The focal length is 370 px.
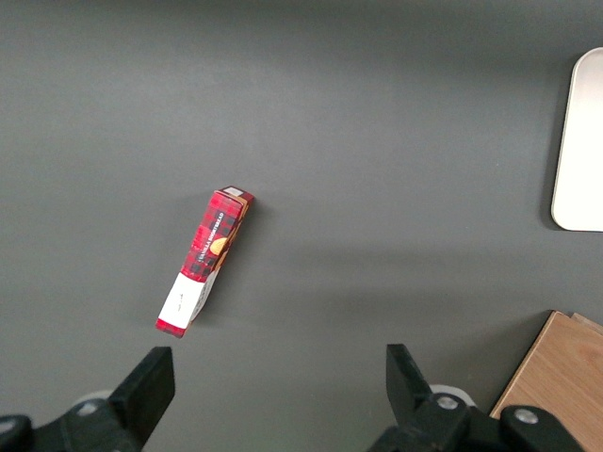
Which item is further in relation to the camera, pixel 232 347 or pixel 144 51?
pixel 232 347

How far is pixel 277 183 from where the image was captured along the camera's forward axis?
1.797 feet

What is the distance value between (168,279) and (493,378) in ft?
1.867

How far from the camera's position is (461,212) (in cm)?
56.1

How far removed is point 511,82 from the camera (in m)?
0.527

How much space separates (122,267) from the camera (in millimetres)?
565

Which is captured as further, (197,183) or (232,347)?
(232,347)

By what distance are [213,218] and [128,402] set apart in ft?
1.281

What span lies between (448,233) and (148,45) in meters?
0.518

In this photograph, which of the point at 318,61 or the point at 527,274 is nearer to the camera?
the point at 318,61

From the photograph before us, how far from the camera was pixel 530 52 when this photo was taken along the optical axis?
0.522 metres

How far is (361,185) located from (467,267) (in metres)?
0.217

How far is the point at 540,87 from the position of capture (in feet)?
1.740

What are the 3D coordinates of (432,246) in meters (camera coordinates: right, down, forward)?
(0.201, 0.024, 0.570)

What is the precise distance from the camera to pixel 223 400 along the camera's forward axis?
2.010ft

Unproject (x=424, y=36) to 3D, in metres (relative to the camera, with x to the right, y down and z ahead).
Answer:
(0.170, -0.275, 0.513)

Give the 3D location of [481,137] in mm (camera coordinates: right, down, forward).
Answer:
(264, -138, 541)

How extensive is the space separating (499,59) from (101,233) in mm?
641

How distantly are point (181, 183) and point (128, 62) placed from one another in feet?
0.596

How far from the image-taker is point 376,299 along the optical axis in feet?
1.922

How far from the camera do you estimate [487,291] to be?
58.5 centimetres
